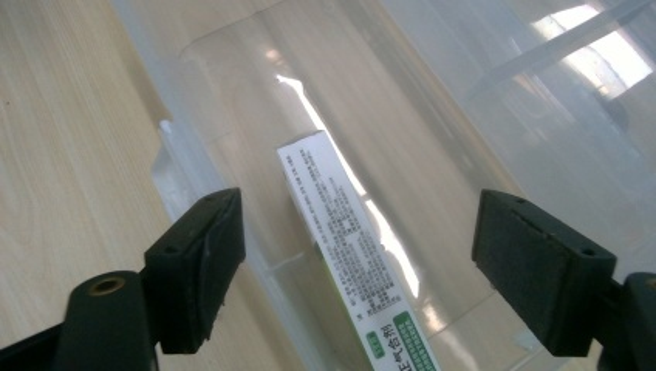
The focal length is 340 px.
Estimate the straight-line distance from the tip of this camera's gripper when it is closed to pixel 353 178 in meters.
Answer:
0.15

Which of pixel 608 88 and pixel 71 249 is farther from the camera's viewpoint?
pixel 608 88

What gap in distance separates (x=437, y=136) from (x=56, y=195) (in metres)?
0.30

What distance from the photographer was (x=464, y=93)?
285 millimetres

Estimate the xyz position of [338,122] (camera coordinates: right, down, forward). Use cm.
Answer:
(0.9, -5.1, 27.5)

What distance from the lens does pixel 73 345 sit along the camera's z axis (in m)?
0.05

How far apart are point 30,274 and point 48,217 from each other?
0.137ft

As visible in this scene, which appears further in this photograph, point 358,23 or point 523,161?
point 358,23

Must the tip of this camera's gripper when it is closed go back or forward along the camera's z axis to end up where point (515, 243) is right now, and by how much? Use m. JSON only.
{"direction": "back", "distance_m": 0.029}

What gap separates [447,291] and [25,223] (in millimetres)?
317

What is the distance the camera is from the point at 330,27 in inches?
11.70

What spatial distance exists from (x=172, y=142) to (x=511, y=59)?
0.29 m

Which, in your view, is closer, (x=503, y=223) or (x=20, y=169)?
(x=503, y=223)

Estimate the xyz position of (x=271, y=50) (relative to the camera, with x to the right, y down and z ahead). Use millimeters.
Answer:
(-48, -117, 290)

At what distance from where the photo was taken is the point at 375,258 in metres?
0.15

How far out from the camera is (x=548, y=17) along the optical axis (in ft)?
1.01

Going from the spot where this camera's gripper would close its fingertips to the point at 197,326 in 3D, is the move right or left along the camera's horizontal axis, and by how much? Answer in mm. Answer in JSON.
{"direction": "left", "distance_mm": 36}

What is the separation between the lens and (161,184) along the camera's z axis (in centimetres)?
20.4

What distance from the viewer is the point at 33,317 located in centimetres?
23.2

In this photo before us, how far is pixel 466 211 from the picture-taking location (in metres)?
0.26

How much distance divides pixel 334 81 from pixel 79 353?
26.5cm

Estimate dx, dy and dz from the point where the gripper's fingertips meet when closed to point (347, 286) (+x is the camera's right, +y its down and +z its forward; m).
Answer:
(0.000, 0.039, 0.038)

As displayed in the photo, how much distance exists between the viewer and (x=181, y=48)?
11.33 inches

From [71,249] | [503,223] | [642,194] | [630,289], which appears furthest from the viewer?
[642,194]

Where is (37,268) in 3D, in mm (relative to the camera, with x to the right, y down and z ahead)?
(-209, 60, 241)

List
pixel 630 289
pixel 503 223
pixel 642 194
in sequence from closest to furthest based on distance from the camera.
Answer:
pixel 630 289 < pixel 503 223 < pixel 642 194
